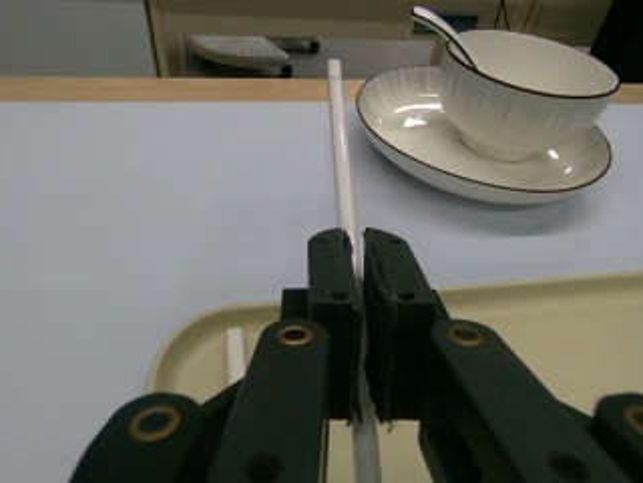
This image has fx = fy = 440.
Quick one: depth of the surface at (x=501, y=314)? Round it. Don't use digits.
twenty-two centimetres
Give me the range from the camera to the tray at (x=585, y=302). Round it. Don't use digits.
twenty-three centimetres
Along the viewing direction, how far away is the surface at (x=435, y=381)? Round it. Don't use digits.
seven centimetres
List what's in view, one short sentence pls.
There's a gripper, thin white sticks, a cream tray, a bowl on a dish, and a spoon on a table.
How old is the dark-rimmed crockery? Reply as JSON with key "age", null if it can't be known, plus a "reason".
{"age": null, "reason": "can't tell age from a photo"}
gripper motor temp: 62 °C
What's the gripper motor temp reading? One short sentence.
The gripper motor temp reads 62 °C.
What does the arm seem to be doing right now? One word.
Grasping
